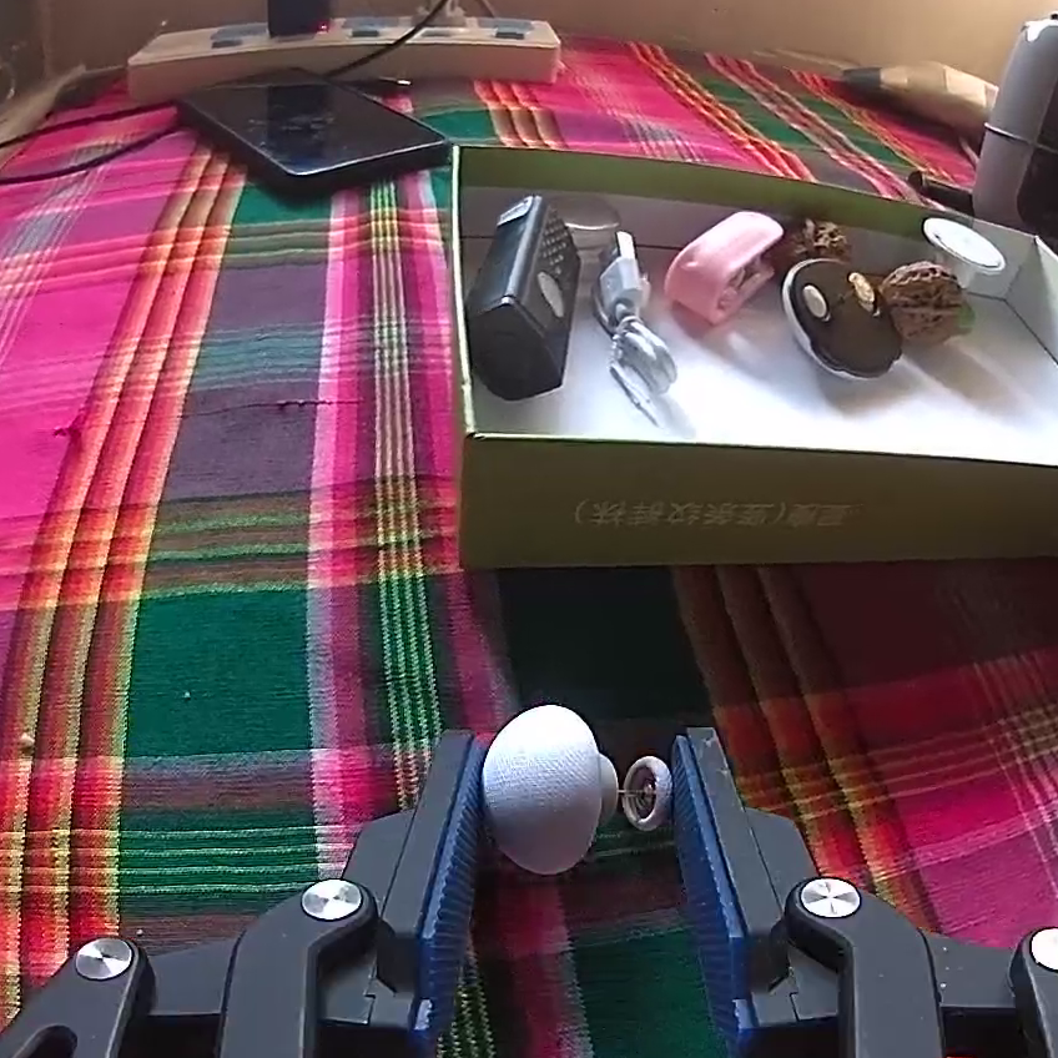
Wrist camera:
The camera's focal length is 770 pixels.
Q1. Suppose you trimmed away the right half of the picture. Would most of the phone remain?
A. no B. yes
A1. B

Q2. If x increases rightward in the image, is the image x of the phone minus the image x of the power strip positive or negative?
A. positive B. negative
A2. B

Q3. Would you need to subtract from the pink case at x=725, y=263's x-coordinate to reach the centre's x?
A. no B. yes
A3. B

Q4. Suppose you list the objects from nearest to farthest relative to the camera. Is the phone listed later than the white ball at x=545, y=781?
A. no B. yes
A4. B

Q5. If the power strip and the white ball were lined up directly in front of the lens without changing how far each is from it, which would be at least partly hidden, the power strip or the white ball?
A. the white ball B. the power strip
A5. B

